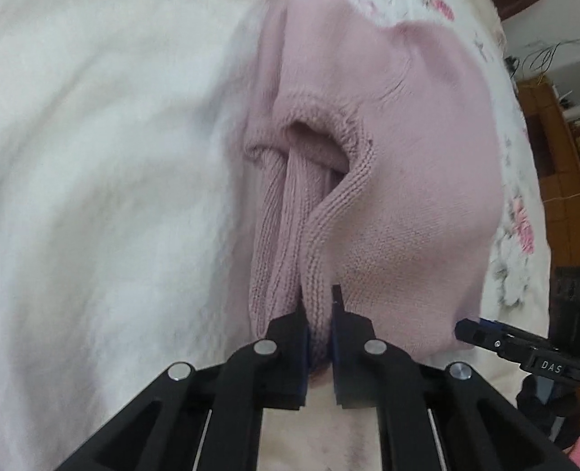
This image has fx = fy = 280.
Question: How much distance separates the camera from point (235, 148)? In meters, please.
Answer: Roughly 0.128 m.

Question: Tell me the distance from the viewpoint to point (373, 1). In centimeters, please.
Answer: Roughly 24.8 cm.

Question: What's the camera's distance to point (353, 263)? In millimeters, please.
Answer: Roughly 122 mm.

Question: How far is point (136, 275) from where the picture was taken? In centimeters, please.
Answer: Roughly 9.5 cm.

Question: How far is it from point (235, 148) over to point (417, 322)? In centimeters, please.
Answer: Roughly 14.5 cm.

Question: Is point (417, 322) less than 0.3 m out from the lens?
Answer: Yes.

